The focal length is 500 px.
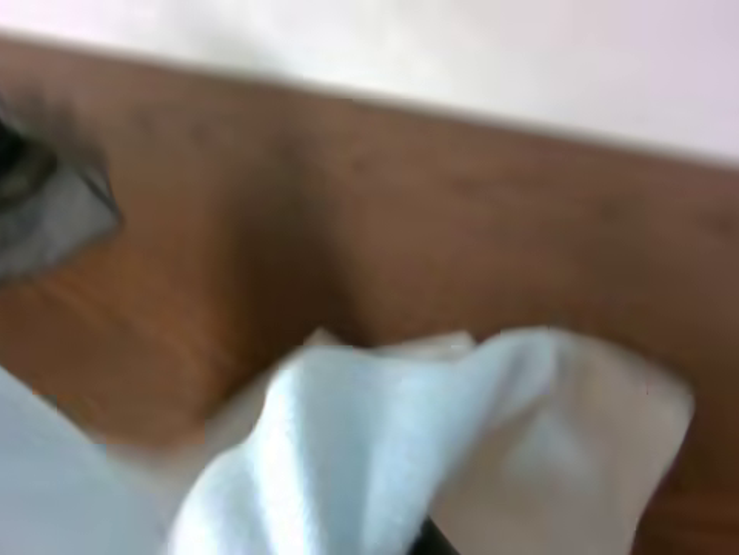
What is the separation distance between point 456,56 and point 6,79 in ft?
1.966

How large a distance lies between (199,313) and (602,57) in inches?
16.61

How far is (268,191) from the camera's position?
505 millimetres

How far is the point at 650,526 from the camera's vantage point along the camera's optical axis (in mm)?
326

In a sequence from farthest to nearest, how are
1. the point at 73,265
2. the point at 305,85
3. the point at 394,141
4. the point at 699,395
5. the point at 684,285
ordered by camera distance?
the point at 305,85 > the point at 394,141 > the point at 73,265 > the point at 684,285 > the point at 699,395

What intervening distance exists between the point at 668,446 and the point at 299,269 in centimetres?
31.3

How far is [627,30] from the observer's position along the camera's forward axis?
42.2cm

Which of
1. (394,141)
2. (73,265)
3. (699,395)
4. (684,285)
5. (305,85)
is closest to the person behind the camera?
(699,395)

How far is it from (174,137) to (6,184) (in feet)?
0.578

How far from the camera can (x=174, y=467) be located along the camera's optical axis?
36.2 centimetres

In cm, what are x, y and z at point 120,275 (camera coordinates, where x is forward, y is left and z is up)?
(45.8, 23.4, 0.2)

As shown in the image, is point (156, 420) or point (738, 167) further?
point (738, 167)

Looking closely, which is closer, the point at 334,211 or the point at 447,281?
the point at 447,281

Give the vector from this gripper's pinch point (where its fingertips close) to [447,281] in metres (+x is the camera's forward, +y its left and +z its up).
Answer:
(0.341, -0.071, 0.031)

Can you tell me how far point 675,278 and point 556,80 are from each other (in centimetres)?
21.0

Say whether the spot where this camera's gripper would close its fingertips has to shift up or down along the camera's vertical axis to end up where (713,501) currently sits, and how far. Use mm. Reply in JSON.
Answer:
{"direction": "down", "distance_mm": 111}

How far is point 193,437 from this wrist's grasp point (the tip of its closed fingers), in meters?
0.319

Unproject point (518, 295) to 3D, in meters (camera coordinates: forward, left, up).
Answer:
(0.424, -0.124, -0.015)

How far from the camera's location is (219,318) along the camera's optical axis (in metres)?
0.427

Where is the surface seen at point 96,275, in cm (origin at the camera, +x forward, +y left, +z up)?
(46.0, 25.9, 0.2)

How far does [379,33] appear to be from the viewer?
0.504 meters

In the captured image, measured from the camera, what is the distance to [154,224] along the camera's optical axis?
49.1cm

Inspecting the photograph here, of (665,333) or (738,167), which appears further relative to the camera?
(738,167)

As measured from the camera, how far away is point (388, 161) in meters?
0.518

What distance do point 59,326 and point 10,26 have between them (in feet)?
1.810

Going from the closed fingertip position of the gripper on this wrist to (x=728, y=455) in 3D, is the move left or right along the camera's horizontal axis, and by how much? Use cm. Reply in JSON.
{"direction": "right", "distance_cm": 24.8}

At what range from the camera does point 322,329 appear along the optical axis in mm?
417
